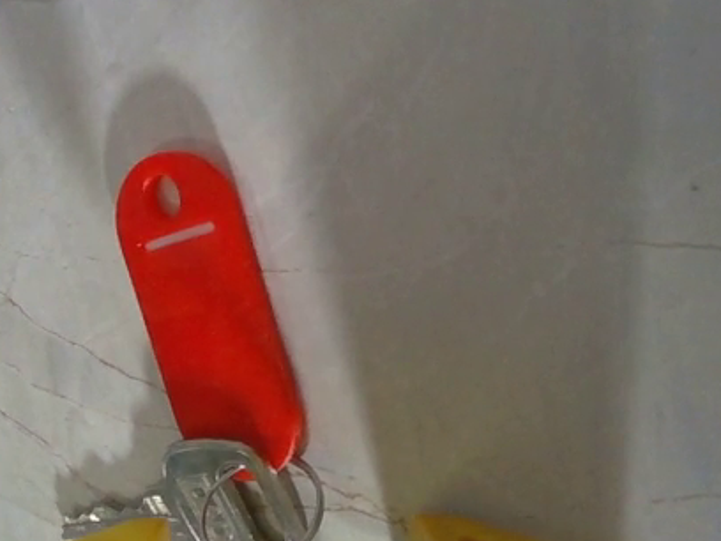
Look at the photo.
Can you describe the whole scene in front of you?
A pale grey surface with thin reddish-brown veins fills the view, with broad soft shadows across it. On the left lies a red plastic tag with a hole and a narrow slot near its rounded top, attached to a metal ring with silver keys. Two yellow tips, likely those of the gripper, show at the bottom edge.
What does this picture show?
A red plastic tag on a metal ring with silver keys lies on a pale, veined surface, with yellow gripper tips at the bottom edge.
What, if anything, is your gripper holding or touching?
Nothing clearly; the left tip overlaps the keys in view.
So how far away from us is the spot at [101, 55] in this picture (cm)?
About 9.9 cm
